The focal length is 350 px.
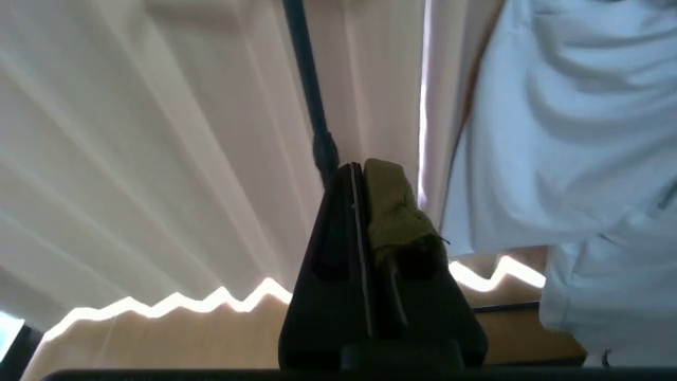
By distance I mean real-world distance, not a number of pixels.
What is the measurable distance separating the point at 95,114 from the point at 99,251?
505mm

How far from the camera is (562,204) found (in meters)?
0.531

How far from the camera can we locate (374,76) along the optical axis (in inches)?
22.62

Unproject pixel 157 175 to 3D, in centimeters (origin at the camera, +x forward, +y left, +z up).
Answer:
(74.0, 38.0, 3.6)

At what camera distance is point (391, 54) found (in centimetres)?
52.1

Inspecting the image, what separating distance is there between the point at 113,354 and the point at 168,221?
66.6cm

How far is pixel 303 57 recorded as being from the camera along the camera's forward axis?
337 millimetres

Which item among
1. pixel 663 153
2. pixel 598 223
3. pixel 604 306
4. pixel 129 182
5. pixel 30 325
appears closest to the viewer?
pixel 663 153

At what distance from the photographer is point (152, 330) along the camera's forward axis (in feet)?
3.920

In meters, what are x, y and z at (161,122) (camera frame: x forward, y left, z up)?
(0.648, 0.325, 0.131)

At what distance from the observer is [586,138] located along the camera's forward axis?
466mm

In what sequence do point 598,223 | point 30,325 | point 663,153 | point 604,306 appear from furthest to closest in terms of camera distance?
point 30,325
point 604,306
point 598,223
point 663,153

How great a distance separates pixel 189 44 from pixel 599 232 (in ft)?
2.207

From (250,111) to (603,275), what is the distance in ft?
2.219

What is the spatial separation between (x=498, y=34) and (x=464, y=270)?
0.825 meters

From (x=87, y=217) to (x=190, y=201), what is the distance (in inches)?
9.78

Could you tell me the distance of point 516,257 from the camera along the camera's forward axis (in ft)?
3.586

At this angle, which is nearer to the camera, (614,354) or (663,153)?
(663,153)

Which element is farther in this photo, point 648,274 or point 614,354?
point 614,354

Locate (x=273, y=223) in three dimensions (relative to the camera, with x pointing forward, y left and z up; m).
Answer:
(0.867, 0.153, -0.080)

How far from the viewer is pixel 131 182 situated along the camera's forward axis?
736mm

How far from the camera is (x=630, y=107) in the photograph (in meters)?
0.401

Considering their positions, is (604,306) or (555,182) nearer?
(555,182)
